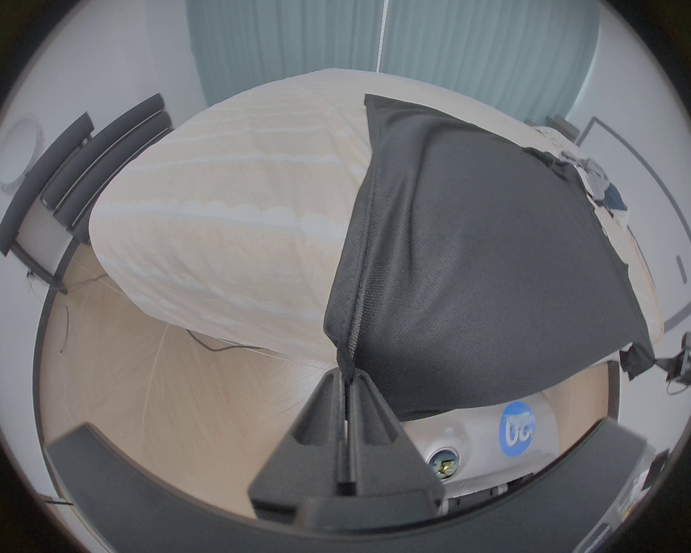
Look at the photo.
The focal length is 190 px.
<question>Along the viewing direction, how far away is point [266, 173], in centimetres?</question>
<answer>14.4 cm.</answer>
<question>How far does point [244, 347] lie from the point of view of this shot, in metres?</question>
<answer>0.467 m.</answer>
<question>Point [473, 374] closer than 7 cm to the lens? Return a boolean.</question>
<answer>False</answer>
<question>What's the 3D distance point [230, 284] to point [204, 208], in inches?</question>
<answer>2.6 in.</answer>
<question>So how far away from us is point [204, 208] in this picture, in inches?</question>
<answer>4.9 in.</answer>
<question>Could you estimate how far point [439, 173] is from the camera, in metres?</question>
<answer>0.149 m.</answer>
